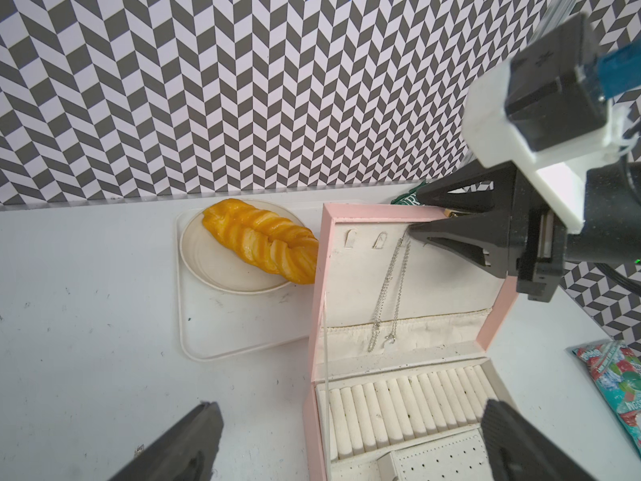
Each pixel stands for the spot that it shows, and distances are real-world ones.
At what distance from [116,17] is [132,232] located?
0.271m

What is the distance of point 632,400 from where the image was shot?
1.293ft

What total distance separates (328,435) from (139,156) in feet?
1.636

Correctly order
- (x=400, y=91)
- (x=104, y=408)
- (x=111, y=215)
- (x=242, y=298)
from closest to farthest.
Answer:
1. (x=104, y=408)
2. (x=242, y=298)
3. (x=111, y=215)
4. (x=400, y=91)

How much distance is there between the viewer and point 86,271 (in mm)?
379

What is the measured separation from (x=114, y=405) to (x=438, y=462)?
1.146ft

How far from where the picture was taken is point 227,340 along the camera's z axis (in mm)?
350

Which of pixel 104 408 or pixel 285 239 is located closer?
pixel 104 408

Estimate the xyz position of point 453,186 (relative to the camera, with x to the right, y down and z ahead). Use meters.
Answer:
(0.113, -0.042, 0.227)

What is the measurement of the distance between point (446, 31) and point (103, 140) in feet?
2.096

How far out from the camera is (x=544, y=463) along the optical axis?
0.061 metres

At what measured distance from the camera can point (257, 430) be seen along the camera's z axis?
29.3 centimetres

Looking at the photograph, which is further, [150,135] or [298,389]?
[150,135]

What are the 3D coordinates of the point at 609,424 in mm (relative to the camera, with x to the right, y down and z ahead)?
(439, 262, 386)

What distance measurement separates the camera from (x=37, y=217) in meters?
0.433

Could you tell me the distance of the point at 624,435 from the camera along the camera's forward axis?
38.0 centimetres

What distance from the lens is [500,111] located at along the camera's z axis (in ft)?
0.382

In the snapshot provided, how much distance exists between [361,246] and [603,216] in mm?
148

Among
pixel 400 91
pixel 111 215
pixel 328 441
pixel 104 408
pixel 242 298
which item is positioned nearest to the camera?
pixel 328 441

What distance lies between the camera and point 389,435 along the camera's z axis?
0.853ft

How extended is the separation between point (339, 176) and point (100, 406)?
56.9 cm

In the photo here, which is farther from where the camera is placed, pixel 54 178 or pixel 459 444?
pixel 54 178

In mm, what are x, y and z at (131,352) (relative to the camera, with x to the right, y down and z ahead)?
(-224, 126, 319)
